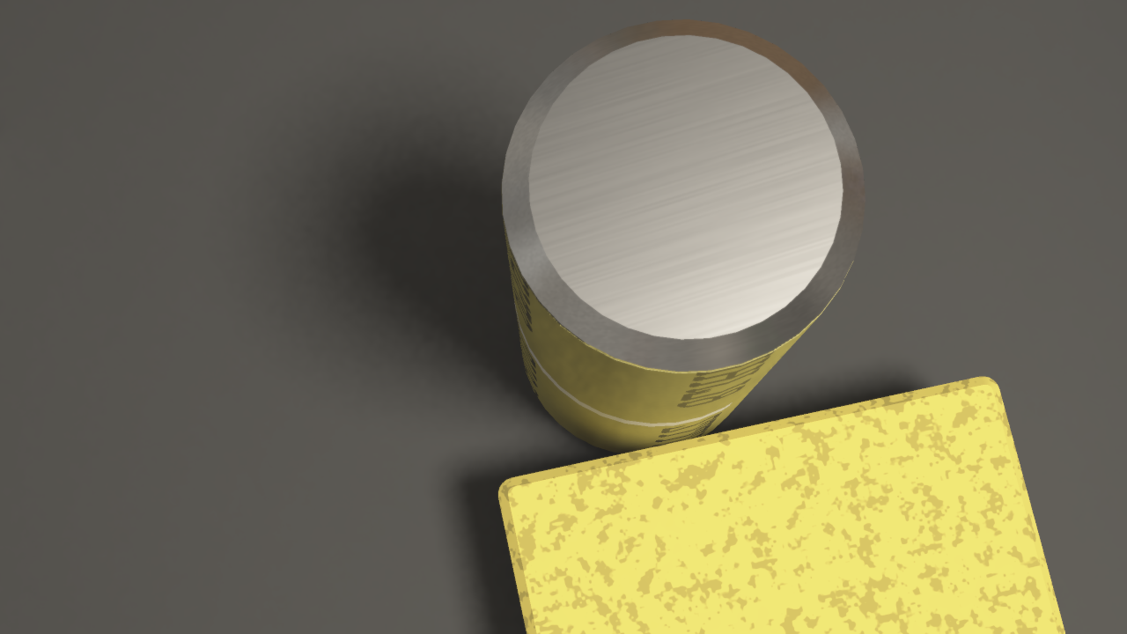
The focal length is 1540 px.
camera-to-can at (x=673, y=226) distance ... 22.0 centimetres.
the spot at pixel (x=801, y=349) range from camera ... 35.2 centimetres.
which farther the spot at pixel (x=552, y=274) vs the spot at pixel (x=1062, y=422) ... The spot at pixel (x=1062, y=422).
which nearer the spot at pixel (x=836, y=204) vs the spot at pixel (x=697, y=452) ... The spot at pixel (x=836, y=204).
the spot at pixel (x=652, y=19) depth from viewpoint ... 36.7 centimetres.
